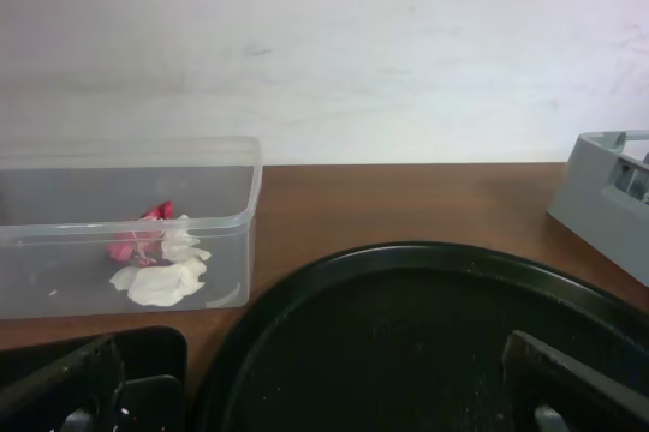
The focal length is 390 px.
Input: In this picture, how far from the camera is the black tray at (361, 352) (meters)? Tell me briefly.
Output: Close to 0.298 m.
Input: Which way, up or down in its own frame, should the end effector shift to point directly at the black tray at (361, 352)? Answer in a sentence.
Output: It's down.
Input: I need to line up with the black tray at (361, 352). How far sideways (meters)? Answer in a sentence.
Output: It's 0.035 m to the right.
